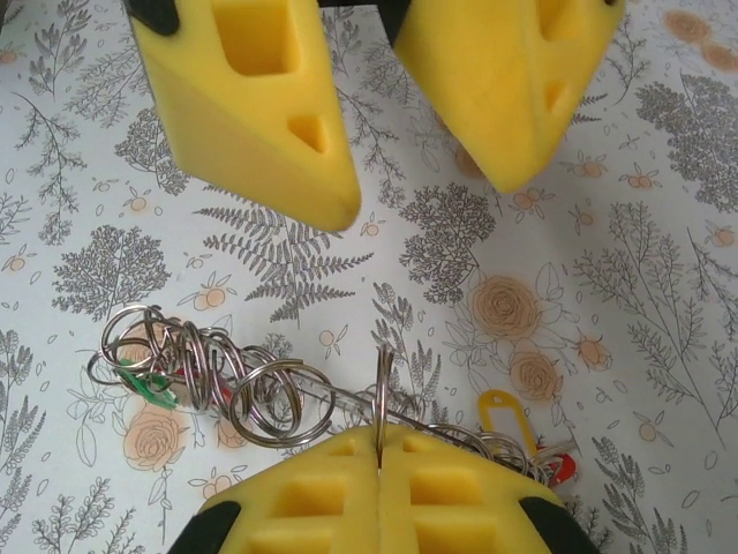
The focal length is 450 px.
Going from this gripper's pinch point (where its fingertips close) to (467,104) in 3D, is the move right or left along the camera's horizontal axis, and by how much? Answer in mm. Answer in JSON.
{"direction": "right", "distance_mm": 20}

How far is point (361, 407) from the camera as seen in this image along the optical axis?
23.2 centimetres

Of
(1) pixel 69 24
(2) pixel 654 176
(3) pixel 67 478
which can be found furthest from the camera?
(1) pixel 69 24

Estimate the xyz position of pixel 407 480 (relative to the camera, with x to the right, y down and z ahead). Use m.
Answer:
(0.005, 0.031, 0.068)

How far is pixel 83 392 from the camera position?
22.6 centimetres

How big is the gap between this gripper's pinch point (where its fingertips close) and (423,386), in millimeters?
151

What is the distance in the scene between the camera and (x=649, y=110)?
34.0cm

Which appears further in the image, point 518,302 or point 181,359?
point 518,302

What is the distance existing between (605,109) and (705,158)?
0.256 ft

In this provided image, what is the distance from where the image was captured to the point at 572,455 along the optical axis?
0.230 meters

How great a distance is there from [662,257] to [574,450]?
140mm

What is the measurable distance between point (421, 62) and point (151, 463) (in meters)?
0.212

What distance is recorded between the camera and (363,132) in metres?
0.310

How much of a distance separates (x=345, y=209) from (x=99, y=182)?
26.8cm

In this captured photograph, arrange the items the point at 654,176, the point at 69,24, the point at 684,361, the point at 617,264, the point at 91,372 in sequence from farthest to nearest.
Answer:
1. the point at 69,24
2. the point at 654,176
3. the point at 617,264
4. the point at 684,361
5. the point at 91,372

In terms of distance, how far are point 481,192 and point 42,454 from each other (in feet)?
0.924

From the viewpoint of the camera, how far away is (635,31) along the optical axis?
378 millimetres

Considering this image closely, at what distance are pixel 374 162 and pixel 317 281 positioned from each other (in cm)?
9.4

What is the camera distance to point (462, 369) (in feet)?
0.804

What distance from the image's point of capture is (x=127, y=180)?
11.03 inches

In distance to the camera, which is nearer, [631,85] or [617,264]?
[617,264]

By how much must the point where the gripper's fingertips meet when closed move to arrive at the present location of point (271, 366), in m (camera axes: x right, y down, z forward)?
(-0.051, 0.009, 0.129)

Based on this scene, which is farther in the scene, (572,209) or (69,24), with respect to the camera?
(69,24)

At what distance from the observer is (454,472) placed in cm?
7.0

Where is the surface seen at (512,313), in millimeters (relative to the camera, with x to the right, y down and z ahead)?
(81, 21, 261)

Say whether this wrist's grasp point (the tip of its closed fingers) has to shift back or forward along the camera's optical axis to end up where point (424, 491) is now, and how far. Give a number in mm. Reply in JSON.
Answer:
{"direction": "back", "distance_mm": 22}

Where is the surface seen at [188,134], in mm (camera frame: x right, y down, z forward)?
(-29, -23, 71)
